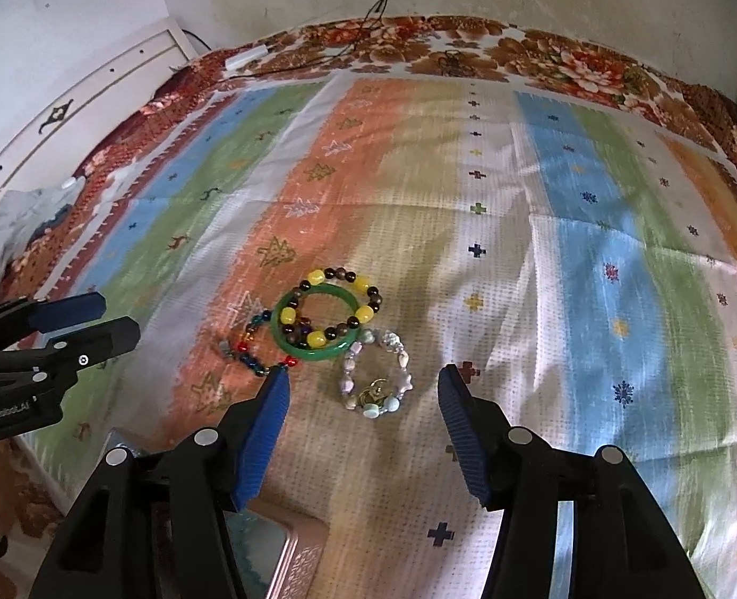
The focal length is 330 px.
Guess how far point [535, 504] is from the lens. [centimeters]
Roughly 5.1 cm.

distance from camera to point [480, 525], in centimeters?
15.1 cm or so.

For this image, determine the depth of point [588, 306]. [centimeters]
About 23.7 cm from the camera.

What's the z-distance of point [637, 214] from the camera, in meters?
I'd say 0.287 m.

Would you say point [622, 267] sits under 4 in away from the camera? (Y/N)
N.

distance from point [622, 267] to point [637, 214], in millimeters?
It comes to 108 mm.

